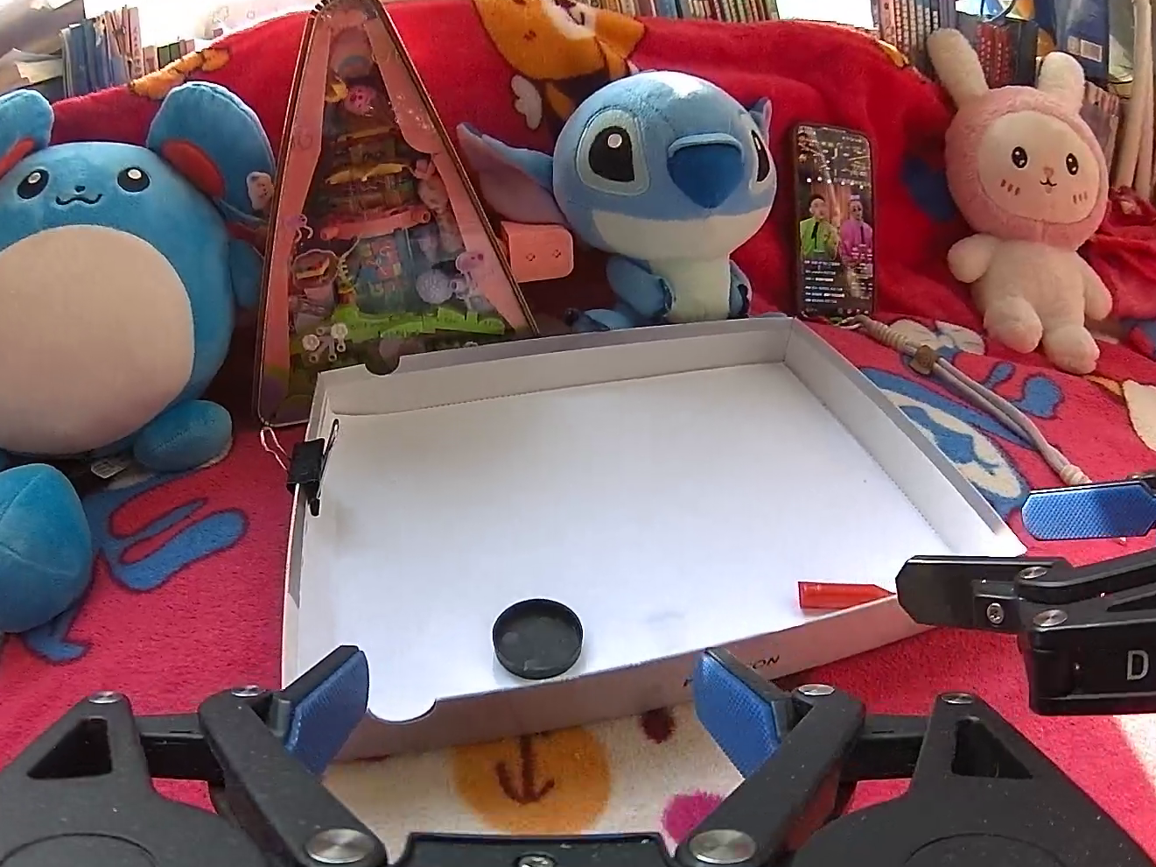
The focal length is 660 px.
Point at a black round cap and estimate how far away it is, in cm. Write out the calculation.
Pixel: (537, 637)
Endpoints: (492, 639), (583, 639)
Size in pixels = 583 - 492 = 91 px
True size ~ 3.4 cm
Distance from the camera = focal length * true size / size in pixels = 660 * 3.4 / 91 = 24.7 cm
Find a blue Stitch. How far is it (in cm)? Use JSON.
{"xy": [671, 183], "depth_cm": 32.9}
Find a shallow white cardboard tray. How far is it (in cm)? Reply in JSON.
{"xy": [829, 376], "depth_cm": 36.2}
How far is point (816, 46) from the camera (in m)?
0.393
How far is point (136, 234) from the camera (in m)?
0.267
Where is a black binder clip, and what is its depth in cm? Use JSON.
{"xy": [312, 466], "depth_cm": 27.8}
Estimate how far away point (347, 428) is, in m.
0.358
